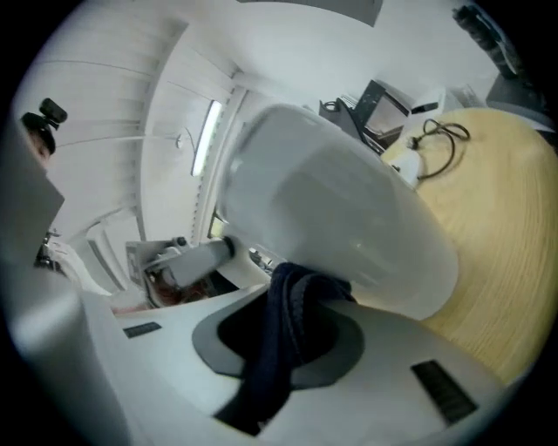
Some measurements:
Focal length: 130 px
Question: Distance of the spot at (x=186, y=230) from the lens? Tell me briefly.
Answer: Along the camera's viewing axis, the spot at (x=186, y=230) is 301.2cm out.

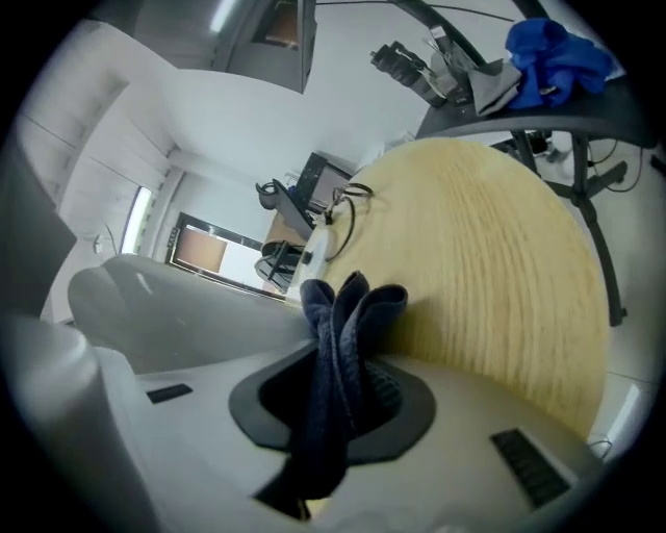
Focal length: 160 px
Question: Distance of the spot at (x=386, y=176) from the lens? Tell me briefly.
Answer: Along the camera's viewing axis, the spot at (x=386, y=176) is 18.1cm out.

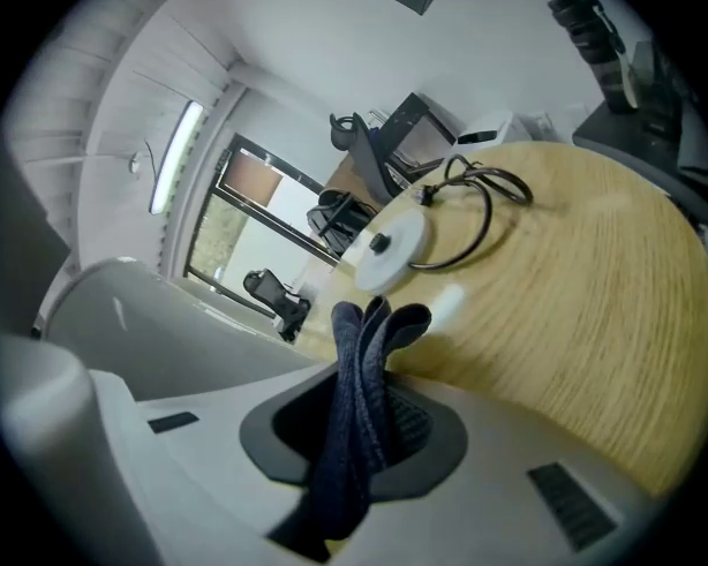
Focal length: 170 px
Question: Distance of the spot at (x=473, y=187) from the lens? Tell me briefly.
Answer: Along the camera's viewing axis, the spot at (x=473, y=187) is 15.6cm out.

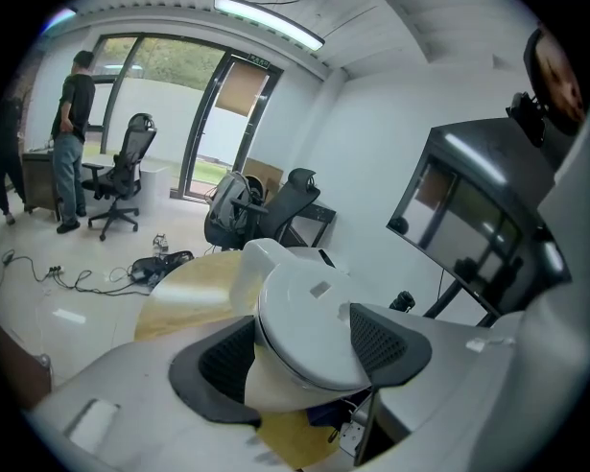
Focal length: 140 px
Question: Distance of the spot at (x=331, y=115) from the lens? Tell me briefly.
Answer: Along the camera's viewing axis, the spot at (x=331, y=115) is 159.4cm out.

